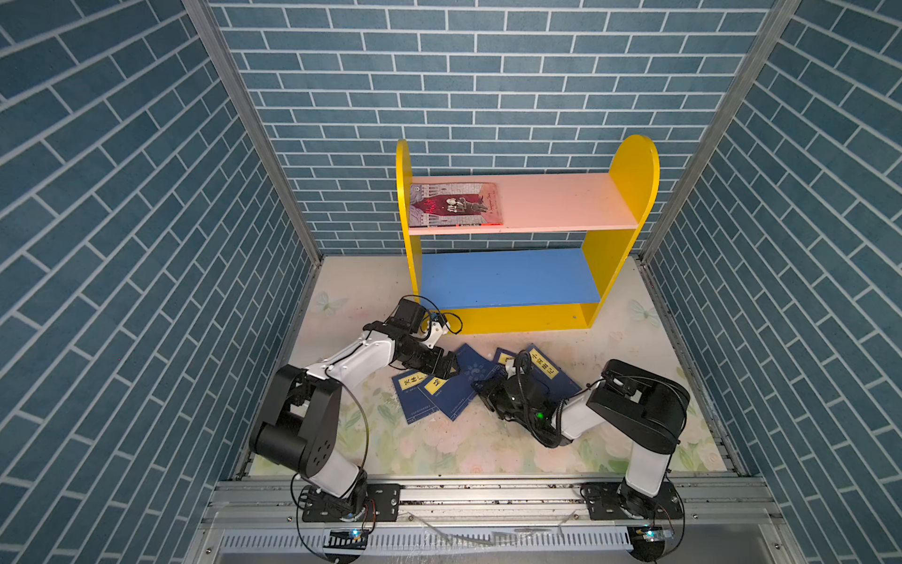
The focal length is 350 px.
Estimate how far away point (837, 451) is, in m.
0.624
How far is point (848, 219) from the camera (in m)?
0.607
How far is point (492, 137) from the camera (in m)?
0.948
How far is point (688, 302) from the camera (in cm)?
105.8
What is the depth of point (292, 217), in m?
1.131
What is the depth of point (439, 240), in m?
1.244
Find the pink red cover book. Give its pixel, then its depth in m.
(433, 204), 0.764 m
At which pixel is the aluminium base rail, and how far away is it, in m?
(424, 508), 0.749 m
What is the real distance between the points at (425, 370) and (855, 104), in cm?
94.5
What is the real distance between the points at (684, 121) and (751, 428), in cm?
78.7
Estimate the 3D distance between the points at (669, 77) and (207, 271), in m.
1.161
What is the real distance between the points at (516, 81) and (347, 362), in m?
0.749
